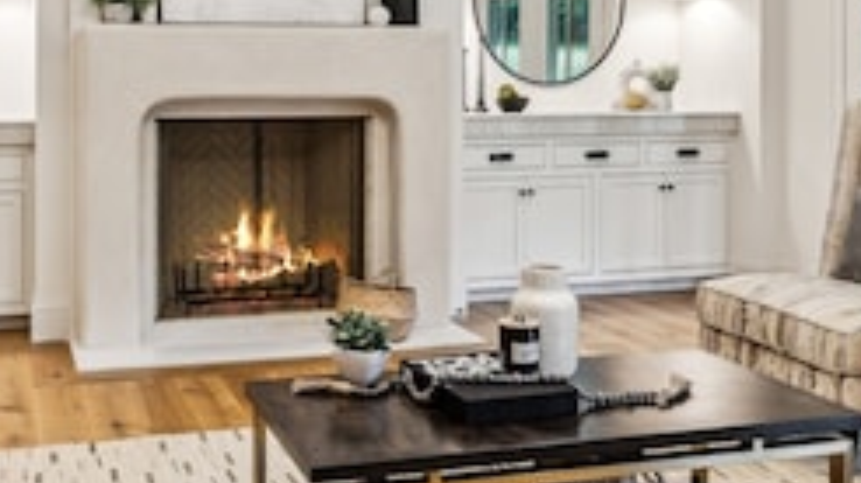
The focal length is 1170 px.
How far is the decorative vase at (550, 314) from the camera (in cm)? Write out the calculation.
Edges: (544, 262), (544, 376)
Physical size ≈ 25.8 cm
Size in the image = 376 − 262 = 114 px
Distance from the camera = focal length × physical size ÷ size in the image = 1170 × 25.8 ÷ 114 = 264.8 cm
